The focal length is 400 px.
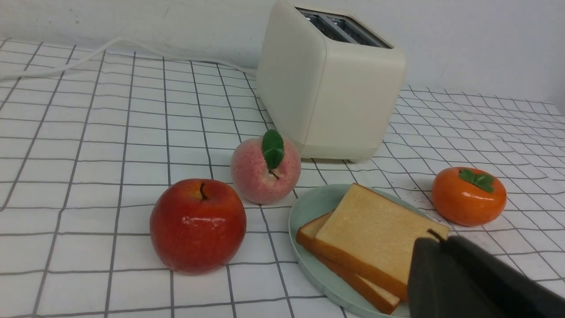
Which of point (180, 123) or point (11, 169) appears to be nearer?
point (11, 169)

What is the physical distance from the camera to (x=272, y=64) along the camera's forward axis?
556 millimetres

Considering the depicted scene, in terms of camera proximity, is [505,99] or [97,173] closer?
[97,173]

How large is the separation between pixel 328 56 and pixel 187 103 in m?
0.252

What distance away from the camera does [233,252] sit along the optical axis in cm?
33.5

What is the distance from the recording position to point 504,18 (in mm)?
853

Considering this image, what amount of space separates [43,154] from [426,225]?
16.19 inches

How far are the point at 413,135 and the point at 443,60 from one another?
28.0 cm

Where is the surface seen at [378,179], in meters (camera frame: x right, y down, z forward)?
(0.130, 0.028, 0.541)

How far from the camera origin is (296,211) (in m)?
0.432

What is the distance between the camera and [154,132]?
1.685 ft

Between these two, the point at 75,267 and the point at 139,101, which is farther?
the point at 139,101

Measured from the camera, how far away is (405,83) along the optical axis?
881 mm

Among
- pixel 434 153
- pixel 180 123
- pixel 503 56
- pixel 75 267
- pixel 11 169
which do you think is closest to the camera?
pixel 75 267

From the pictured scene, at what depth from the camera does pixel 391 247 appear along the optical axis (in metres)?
0.381

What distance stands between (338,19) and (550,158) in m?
0.505

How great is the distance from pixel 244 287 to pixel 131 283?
93 millimetres

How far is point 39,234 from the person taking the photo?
34.1cm

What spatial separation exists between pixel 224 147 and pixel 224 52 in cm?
29.3

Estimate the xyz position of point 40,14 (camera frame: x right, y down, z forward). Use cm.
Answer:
(-38.2, -22.7, 64.2)

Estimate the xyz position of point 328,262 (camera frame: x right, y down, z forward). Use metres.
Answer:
(0.043, 0.097, 0.376)

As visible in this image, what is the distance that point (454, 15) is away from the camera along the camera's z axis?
0.820m

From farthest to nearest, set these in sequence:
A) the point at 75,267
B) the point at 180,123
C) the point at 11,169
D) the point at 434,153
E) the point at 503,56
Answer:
1. the point at 503,56
2. the point at 434,153
3. the point at 180,123
4. the point at 11,169
5. the point at 75,267
